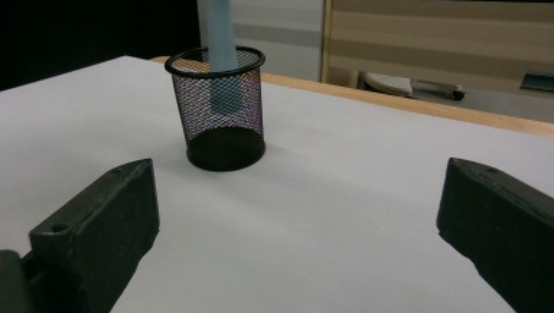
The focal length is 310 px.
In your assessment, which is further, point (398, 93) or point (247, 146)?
point (398, 93)

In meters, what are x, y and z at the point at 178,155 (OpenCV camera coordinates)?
(-0.104, -0.002, 0.329)

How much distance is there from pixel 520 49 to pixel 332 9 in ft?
2.414

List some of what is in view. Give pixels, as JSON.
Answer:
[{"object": "mesh cup", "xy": [220, 111]}]

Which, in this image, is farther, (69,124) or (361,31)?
(361,31)

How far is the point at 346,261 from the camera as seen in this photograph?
213 mm

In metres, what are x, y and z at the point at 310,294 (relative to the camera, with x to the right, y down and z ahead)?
(0.021, 0.085, 0.193)

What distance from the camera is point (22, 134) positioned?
368 mm

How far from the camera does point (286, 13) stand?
148.5 cm

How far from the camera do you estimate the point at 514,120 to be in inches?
17.31

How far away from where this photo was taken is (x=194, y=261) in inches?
8.41

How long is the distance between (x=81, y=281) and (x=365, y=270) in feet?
0.598

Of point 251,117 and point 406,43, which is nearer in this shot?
point 251,117

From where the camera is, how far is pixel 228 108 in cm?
27.2

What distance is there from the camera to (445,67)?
129.8 centimetres

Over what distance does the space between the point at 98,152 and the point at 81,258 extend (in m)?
0.318

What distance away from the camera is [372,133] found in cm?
36.5

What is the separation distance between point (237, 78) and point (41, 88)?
0.436m
